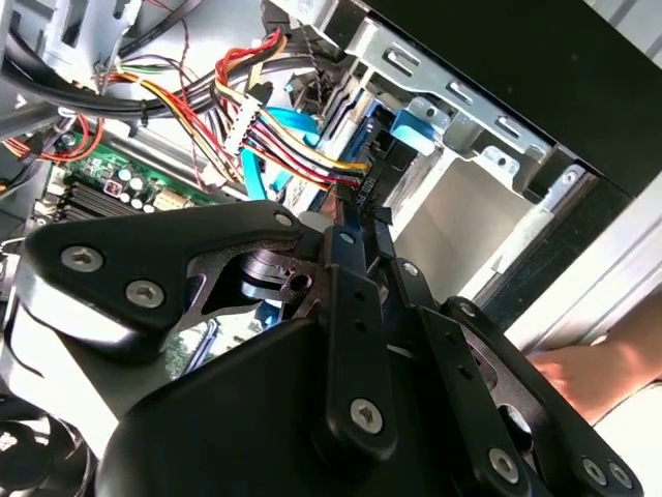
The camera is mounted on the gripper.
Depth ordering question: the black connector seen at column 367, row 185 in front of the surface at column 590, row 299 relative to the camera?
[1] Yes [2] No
[1] Yes

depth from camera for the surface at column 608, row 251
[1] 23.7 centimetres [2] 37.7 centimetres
[2] 37.7 centimetres

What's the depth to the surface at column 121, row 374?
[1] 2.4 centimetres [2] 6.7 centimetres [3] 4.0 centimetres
[2] 6.7 centimetres

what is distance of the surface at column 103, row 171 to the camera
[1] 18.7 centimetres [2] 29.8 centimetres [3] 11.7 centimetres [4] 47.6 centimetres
[2] 29.8 centimetres

